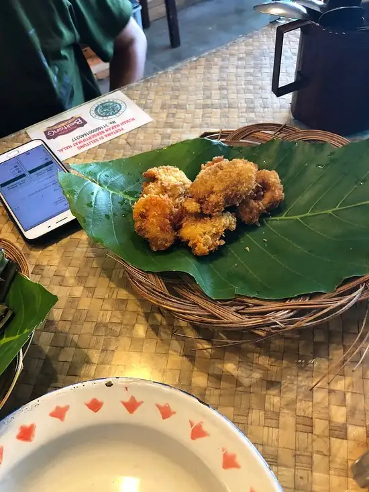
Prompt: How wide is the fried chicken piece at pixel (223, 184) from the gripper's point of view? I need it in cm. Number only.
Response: 4.9

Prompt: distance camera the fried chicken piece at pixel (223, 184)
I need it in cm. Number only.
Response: 60.3

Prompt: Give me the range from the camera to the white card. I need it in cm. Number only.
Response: 79.6

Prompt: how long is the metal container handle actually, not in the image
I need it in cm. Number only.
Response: 8.5

